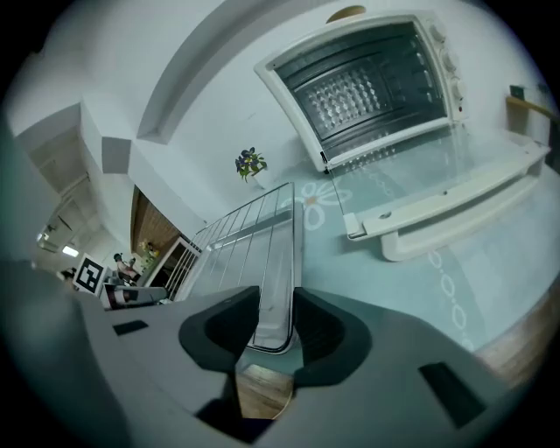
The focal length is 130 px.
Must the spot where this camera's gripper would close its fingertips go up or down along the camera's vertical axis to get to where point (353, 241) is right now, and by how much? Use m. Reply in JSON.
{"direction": "up", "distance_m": 0.032}

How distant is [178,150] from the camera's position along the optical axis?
0.672 meters

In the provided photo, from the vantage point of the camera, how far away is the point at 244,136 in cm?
57.6

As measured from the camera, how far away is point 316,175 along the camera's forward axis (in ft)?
1.076

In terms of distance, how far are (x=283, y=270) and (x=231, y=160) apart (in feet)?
2.312

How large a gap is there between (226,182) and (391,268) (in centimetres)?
86.6

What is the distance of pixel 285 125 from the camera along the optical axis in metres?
0.514

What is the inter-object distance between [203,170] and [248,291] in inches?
35.15

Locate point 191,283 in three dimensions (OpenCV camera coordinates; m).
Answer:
(-0.216, 0.147, 0.281)

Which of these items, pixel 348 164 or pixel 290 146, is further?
pixel 290 146

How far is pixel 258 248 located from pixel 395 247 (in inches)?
8.22

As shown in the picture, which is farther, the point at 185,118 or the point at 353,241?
the point at 185,118

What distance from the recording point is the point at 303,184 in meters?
0.333

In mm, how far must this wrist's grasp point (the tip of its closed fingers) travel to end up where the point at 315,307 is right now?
47

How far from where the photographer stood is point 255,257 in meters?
0.231

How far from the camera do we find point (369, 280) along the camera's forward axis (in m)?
0.103

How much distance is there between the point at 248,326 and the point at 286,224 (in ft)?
0.617

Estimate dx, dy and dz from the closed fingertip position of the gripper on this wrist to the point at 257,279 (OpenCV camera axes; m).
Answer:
(-0.024, 0.031, 0.084)

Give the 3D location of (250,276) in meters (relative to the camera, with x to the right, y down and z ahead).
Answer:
(-0.043, 0.084, 0.201)

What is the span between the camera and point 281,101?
0.628 feet

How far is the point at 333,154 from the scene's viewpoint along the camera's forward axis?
10.51 inches

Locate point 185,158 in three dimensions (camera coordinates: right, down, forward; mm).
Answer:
(-605, -426, 711)

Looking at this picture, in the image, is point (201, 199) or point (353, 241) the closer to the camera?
point (353, 241)

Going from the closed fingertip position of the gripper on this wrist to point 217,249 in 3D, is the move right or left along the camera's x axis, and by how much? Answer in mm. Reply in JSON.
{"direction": "left", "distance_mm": 160}

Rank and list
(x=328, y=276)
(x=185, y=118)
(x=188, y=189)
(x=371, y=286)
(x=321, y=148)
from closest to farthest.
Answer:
(x=371, y=286) < (x=328, y=276) < (x=321, y=148) < (x=185, y=118) < (x=188, y=189)

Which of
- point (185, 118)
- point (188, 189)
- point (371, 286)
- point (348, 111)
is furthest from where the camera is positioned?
point (188, 189)
